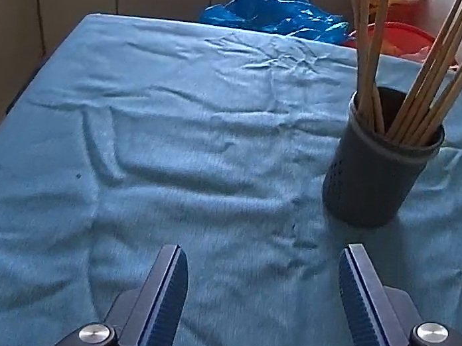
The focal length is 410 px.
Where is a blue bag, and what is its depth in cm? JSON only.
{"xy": [269, 5], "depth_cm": 90.5}
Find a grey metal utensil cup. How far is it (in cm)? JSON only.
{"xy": [372, 172], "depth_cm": 31.1}
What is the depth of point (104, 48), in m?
0.50
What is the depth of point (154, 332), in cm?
8.5
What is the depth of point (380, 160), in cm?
30.0
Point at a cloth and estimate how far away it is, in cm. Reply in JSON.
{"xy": [151, 134], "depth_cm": 39.6}
